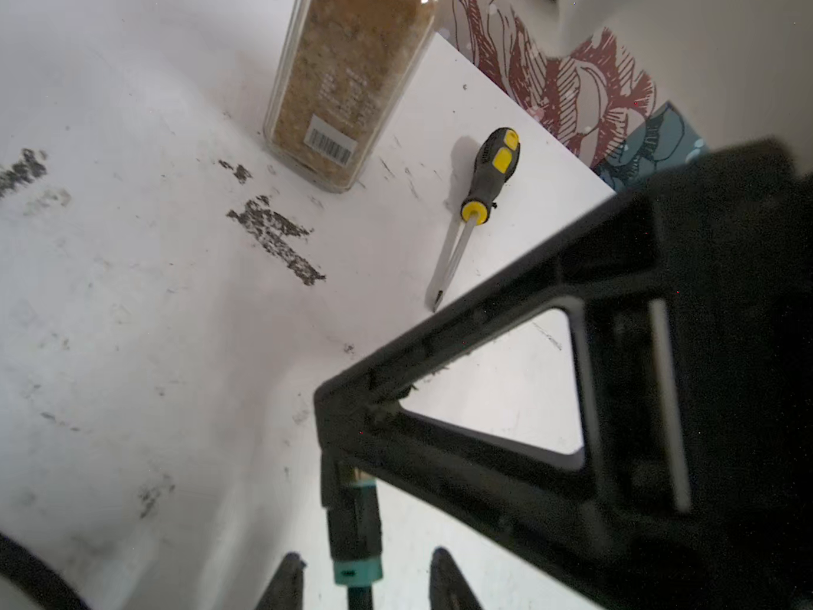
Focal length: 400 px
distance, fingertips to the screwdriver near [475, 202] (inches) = 8
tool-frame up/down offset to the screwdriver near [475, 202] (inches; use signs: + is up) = 2
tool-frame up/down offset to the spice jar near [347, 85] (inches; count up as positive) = 4
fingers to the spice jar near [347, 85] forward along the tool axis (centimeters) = 12
